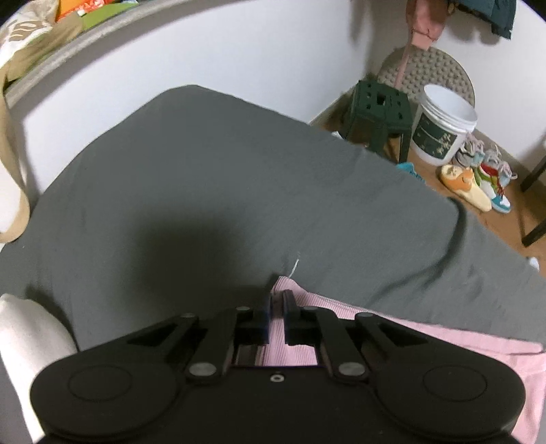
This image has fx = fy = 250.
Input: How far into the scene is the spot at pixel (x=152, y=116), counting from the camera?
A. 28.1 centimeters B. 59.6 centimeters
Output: A.
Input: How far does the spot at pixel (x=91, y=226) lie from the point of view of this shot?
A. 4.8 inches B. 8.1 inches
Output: B.
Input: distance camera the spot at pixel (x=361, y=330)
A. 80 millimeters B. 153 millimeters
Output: A.
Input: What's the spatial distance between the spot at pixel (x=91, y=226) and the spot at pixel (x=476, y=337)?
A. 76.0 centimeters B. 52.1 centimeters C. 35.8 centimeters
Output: C.
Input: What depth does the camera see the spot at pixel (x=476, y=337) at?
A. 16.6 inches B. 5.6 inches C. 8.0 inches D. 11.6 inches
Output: B.
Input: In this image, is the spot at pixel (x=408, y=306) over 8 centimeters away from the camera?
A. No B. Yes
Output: B.
